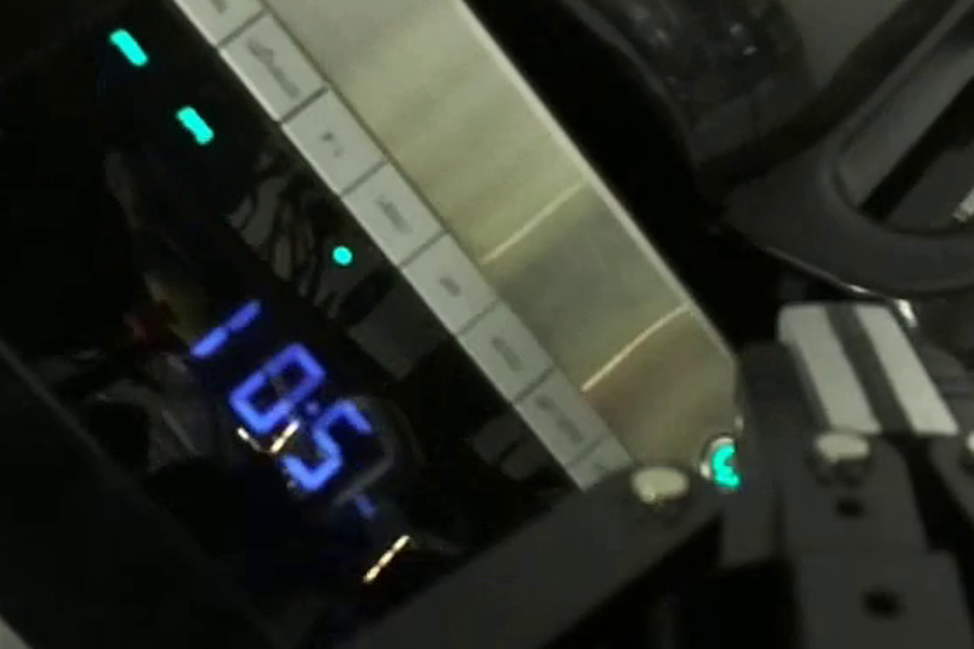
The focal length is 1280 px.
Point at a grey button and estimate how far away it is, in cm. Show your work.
Position in the image: (333, 141)
Edge pixels: (304, 105), (361, 176)
Size in the image = √((361 - 304)² + (176 - 105)²) = 91 px
Physical size ≈ 1.6 cm
Distance from the camera = focal length · physical size / size in the image = 1280 · 1.6 / 91 = 22.5 cm
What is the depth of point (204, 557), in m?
0.22
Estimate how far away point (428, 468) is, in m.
0.24
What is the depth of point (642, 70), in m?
0.28
